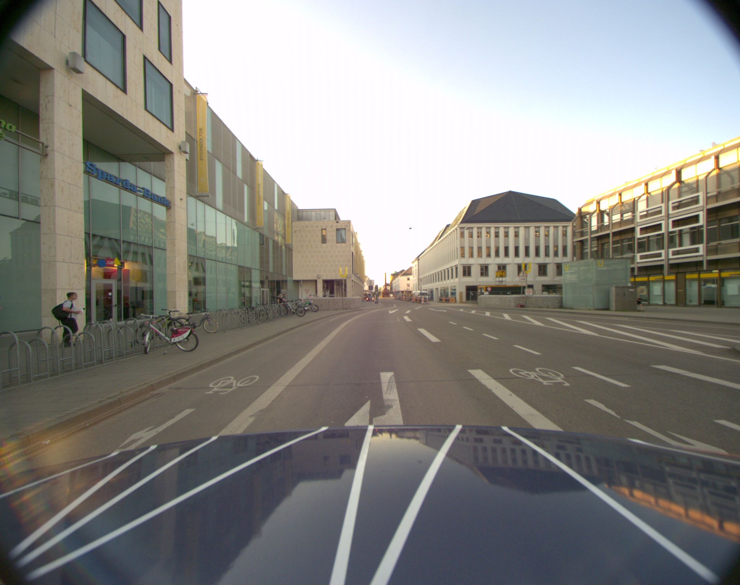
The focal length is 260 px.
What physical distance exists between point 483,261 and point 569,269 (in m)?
20.7

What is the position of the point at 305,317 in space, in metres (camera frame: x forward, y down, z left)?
(18.39, 1.56, 4.68)

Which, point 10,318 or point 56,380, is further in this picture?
point 10,318

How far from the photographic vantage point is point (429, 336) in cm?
947

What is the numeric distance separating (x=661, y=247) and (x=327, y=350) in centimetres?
3552

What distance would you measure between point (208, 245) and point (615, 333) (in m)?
26.0

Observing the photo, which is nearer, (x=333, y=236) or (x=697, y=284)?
(x=697, y=284)

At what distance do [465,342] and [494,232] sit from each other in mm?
40878

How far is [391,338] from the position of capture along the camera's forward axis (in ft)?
30.3

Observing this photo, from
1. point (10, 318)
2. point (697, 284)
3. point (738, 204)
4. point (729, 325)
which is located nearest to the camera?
point (10, 318)

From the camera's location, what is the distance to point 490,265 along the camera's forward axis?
43.5m

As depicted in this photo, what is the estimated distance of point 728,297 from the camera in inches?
806

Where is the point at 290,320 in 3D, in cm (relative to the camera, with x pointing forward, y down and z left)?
(1644, 161, 510)

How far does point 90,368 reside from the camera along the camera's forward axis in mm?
5659

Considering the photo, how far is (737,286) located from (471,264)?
2658 cm

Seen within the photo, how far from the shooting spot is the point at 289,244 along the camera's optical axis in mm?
41516

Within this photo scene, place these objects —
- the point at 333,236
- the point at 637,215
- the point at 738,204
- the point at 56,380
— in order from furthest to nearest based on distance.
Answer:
the point at 333,236
the point at 637,215
the point at 738,204
the point at 56,380

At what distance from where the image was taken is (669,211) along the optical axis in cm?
2291

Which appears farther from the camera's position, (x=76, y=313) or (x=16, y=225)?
(x=16, y=225)

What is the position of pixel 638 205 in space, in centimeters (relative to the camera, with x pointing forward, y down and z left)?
(2902, -1004, -2980)

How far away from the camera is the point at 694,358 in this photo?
5533 mm

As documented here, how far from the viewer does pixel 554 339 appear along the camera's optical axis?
804cm

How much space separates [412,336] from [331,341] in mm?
2932
